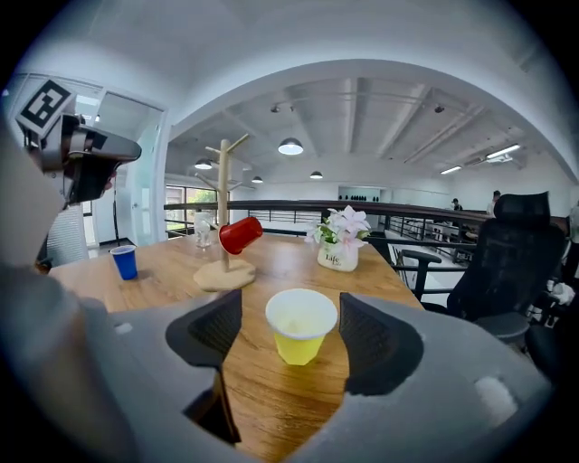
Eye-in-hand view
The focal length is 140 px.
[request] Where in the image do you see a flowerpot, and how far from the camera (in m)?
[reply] (338, 257), 0.37 m
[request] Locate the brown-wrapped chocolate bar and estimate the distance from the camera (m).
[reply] brown-wrapped chocolate bar not visible
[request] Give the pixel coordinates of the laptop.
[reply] not in frame
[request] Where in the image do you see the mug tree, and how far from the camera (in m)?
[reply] (224, 195), 0.29 m
